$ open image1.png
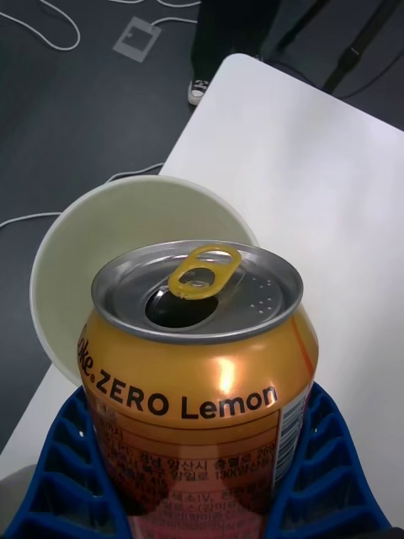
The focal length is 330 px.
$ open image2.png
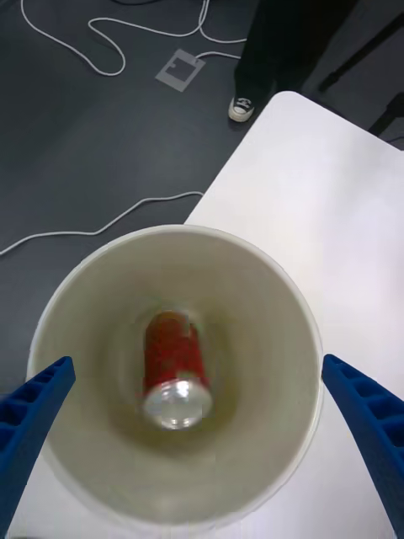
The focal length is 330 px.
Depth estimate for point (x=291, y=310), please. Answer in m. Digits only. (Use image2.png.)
0.26
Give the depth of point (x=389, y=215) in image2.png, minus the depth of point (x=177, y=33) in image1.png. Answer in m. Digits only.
-1.01
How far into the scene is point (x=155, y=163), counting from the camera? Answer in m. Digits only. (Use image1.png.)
1.40
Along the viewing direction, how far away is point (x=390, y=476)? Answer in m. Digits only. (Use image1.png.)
0.51
